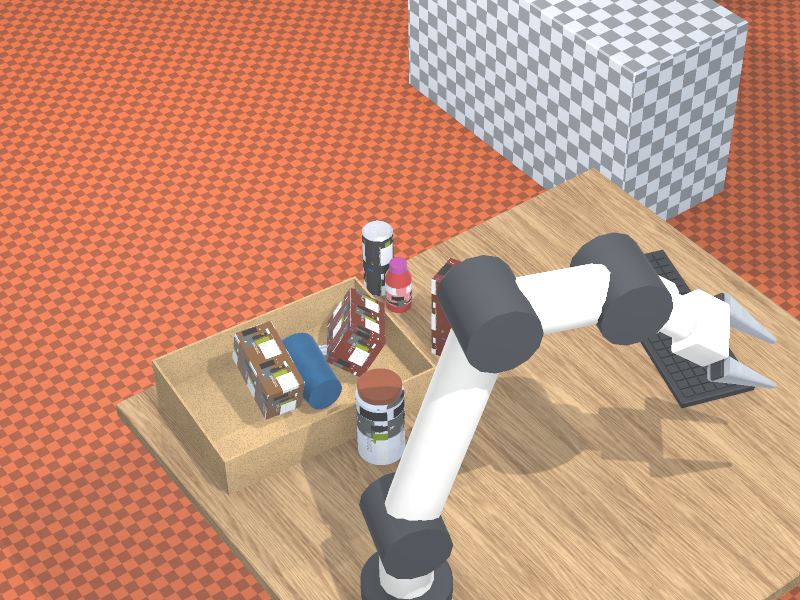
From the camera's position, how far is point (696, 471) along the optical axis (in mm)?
2583

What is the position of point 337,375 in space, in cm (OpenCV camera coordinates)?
(-10.3, 12.5, 274.5)

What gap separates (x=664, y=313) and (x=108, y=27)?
9.535 feet

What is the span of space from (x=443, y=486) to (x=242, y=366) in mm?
537

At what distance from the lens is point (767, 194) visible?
410.9 centimetres

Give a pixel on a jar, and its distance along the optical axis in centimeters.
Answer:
(380, 416), 251.9 centimeters

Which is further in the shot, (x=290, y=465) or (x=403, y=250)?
(x=403, y=250)

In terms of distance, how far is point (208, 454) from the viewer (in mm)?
2579

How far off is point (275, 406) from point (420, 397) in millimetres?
240

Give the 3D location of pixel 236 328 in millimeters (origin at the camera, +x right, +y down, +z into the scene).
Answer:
(-269, 47, 2731)

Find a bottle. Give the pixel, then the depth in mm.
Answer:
(398, 286), 2816 mm

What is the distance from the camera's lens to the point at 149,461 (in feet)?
11.439

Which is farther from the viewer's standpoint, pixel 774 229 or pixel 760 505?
pixel 774 229

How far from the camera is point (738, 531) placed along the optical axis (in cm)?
249.4

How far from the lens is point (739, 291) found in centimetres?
288.6

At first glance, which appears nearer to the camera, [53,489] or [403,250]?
[53,489]

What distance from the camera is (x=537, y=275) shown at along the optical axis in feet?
6.945

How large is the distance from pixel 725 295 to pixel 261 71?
245.7cm

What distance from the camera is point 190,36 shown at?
466.2cm
